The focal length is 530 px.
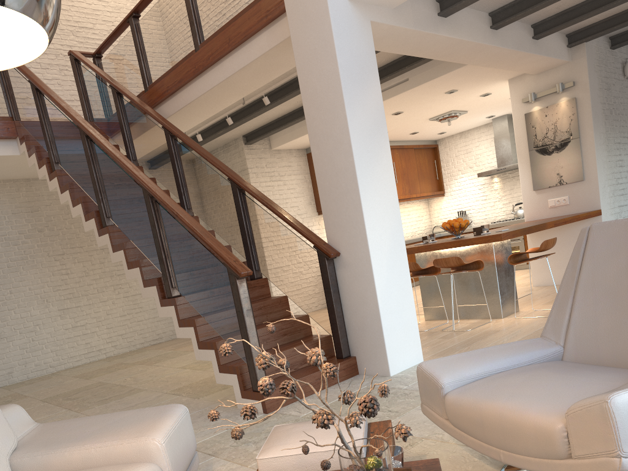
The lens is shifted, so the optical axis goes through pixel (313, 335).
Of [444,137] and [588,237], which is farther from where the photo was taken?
[444,137]

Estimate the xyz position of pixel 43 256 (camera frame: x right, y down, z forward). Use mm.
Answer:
(-4035, -1173, 7985)

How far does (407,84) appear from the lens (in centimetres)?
672

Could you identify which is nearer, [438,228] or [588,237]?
[588,237]

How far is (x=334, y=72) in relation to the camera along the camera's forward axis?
3.95m

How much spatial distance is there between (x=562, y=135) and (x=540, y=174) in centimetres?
53

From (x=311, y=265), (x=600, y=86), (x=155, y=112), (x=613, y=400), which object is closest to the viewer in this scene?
(x=613, y=400)

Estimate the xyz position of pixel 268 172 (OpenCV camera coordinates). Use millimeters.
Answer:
(-744, -2693, 8826)

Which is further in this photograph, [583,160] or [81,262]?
[81,262]

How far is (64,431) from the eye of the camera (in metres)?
2.47

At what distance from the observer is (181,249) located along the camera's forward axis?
4327mm

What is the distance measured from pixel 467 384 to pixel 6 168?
7.06 meters

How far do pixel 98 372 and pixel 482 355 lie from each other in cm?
609

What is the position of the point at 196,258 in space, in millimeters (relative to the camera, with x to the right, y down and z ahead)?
(-920, -600, 4186)

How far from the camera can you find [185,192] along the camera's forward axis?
18.8 feet

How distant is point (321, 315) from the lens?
4.63 m

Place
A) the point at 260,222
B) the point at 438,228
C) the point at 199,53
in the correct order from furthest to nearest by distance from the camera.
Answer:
the point at 438,228 > the point at 199,53 > the point at 260,222

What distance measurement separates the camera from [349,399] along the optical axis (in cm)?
132

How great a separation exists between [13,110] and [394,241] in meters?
5.10

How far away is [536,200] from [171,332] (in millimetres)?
6163

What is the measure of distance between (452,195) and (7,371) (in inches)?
348

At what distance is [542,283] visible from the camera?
24.6 ft

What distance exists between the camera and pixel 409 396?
12.1 ft
